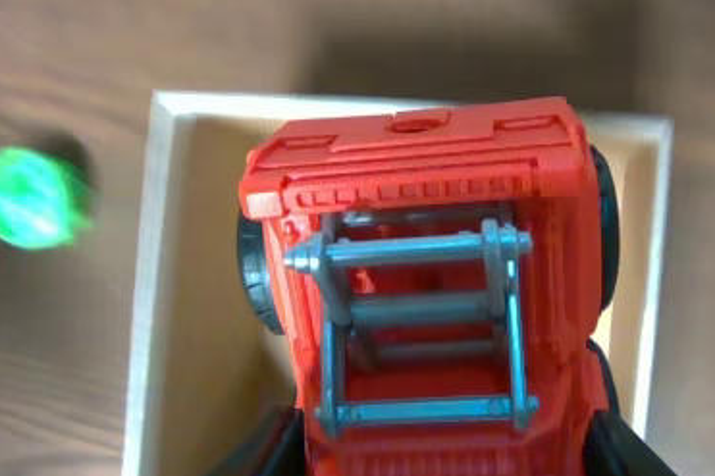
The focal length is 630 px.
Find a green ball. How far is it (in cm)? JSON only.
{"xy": [29, 189], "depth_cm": 32.9}
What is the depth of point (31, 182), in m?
0.33
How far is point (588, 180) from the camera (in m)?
0.08
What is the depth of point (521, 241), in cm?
7.9
